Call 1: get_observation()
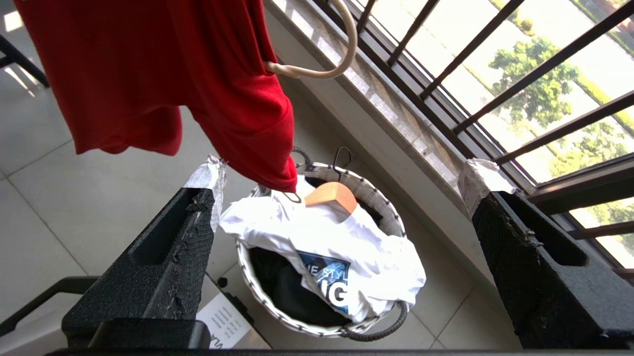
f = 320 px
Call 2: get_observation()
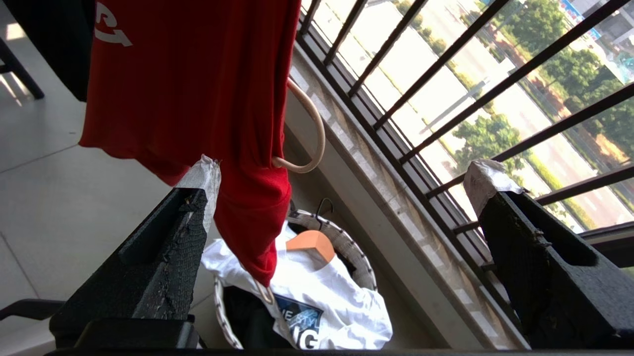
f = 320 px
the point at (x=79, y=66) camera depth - 48.7 centimeters
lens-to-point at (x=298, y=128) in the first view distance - 117.7 centimeters
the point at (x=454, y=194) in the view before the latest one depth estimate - 89.9 centimeters
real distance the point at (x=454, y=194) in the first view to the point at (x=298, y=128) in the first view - 58.3 centimeters
